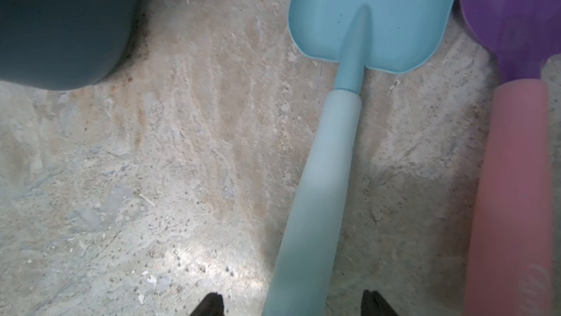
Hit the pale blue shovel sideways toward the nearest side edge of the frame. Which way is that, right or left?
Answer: Right
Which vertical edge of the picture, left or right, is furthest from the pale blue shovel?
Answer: Left
